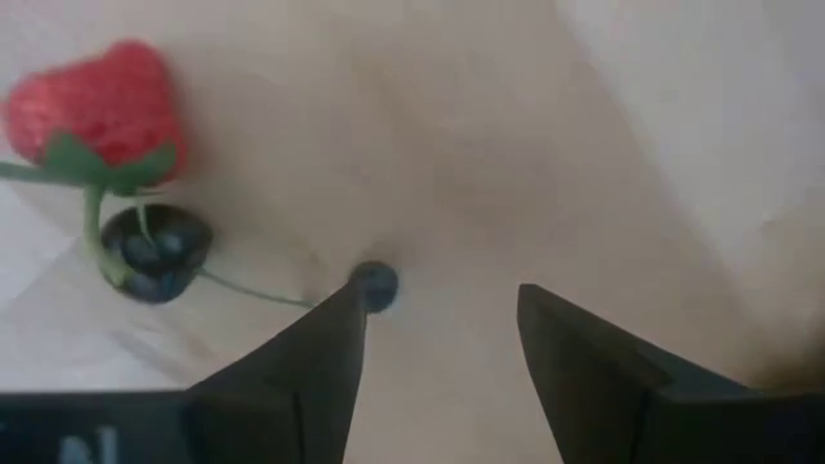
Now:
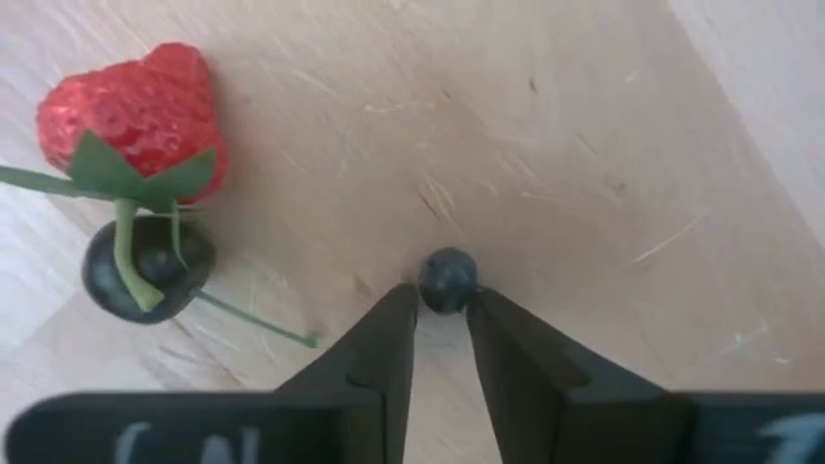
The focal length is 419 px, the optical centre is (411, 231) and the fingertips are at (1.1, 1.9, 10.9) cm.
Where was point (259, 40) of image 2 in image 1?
[209, 37]
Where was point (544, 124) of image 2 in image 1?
[461, 109]
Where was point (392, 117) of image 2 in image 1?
[331, 105]
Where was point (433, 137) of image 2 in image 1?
[368, 123]
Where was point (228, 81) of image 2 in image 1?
[184, 74]
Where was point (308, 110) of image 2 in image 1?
[257, 99]
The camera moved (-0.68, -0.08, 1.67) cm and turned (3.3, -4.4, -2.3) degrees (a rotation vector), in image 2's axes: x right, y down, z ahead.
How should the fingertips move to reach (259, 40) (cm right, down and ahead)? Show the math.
In image 1: (209, 37)
Lens distortion: small
Without the rotation = (209, 37) rotated by (-3.3, 4.4, 2.3) degrees = (259, 64)
Parallax in y = 64 - 40 = 24 px
Pixels from centre = 64 - 231 = -167 px
Depth = (focal length * move down - pixels from centre * move ahead) / parallax = (419 * (-0.08) - (-167) * 1.67) / 24 = (-33.52 - (-278.89)) / 24 = 245.37 / 24 = 10.2 cm
Right of the camera = (x - centre x) * depth / focal length = (259 - 411) * 10.2 / 419 = -3.7 cm
Down from the camera = (y - centre y) * depth / focal length = (40 - 231) * 10.2 / 419 = -4.6 cm
From the fingertips = (right, down, depth) - fingertips = (-3.7, -4.6, 10.2) - (1.1, 1.9, 10.9) = (-4.8, -6.5, -0.7) cm
Between the fingers? no
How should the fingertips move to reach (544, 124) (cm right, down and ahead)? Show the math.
In image 1: (461, 109)
Lens distortion: small
Without the rotation = (461, 109) rotated by (-3.3, 4.4, 2.3) degrees = (497, 136)
Parallax in x = 497 - 544 = -47 px
Pixels from centre = 497 - 411 = 86 px
Depth = (focal length * move right - pixels from centre * move ahead) / parallax = (419 * (-0.68) - 86 * 1.67) / (-47) = (-284.92 - 143.62) / (-47) = -428.54 / (-47) = 9.1 cm
Right of the camera = (x - centre x) * depth / focal length = (544 - 411) * 9.1 / 419 = 2.9 cm
Down from the camera = (y - centre y) * depth / focal length = (124 - 231) * 9.1 / 419 = -2.3 cm
From the fingertips = (right, down, depth) - fingertips = (2.9, -2.3, 9.1) - (1.1, 1.9, 10.9) = (1.8, -4.2, -1.8) cm
Between the fingers? no
